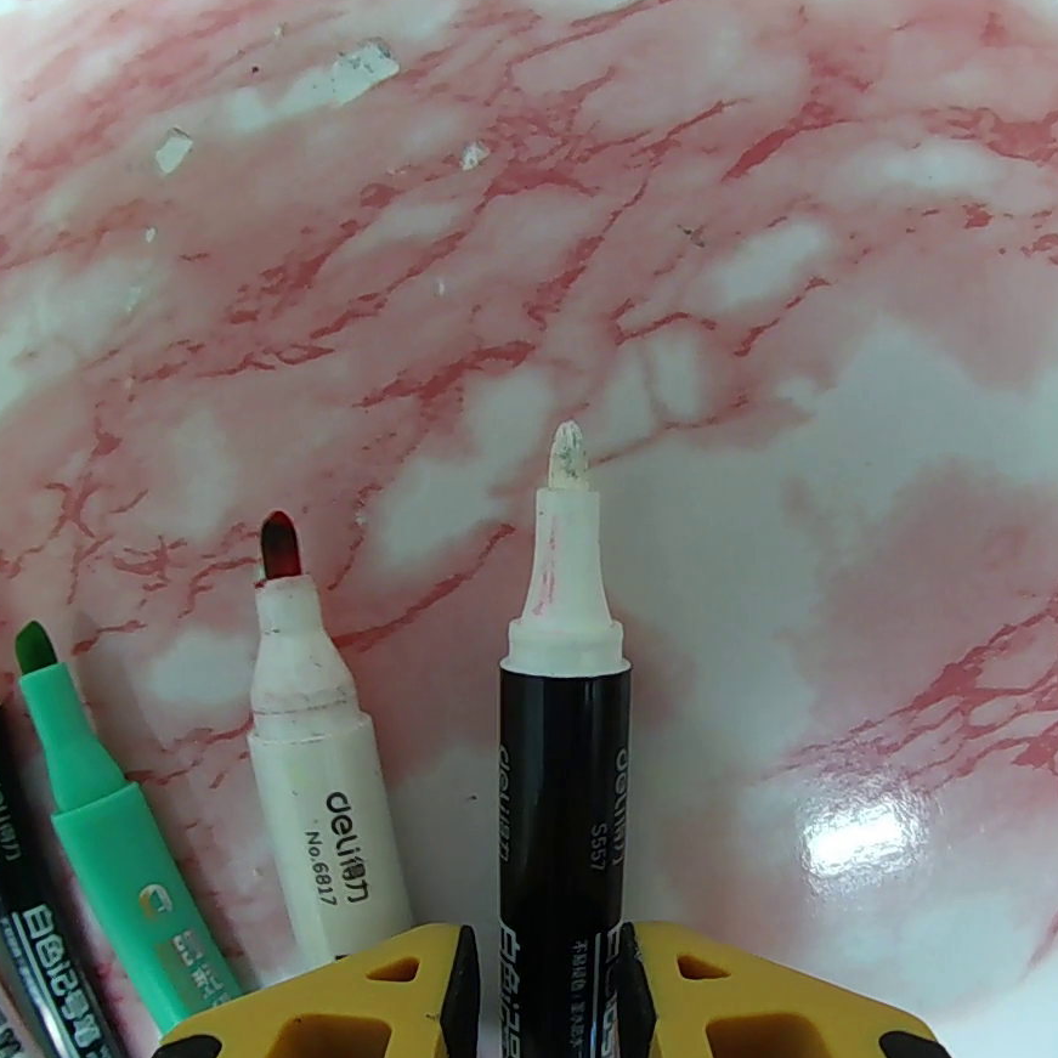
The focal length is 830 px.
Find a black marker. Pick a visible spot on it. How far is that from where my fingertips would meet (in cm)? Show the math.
Where the fingertips would meet: pixel (502, 926), depth: about 9.2 cm
Black marker: pixel (563, 672), depth: about 8.1 cm
Ahead = object depth - fingertip depth = 8.1 - 9.2 = -1.1 cm
Right of the fingertips: about 0.7 cm
Down from the fingertips: about -3.3 cm
Straight-line distance = sqrt(ahead^2 + right^2 + down^2) = sqrt((-1.1)^2 + 0.7^2 + (-3.3)^2) = 3.5 cm
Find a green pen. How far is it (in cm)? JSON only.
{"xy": [105, 824], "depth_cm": 9.5}
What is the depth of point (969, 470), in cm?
9.4
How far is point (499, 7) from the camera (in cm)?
9.5
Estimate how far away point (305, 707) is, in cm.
9.1
